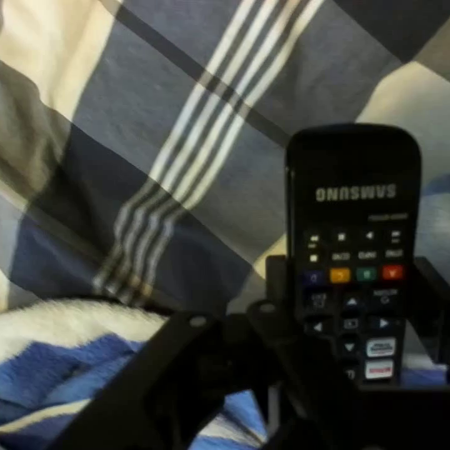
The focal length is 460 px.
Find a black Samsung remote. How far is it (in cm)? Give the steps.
Position in the image: (353, 207)
Endpoints: (287, 252), (413, 259)
Apparent span = √((413 - 287)² + (259 - 252)²) = 126 px
Real span ≈ 4.1 cm
Distance from the camera = focal length × real span / apparent span = 460 × 4.1 / 126 = 15.0 cm
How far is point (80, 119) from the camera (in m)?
0.303
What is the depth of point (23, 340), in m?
0.340
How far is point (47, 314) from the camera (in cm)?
33.1
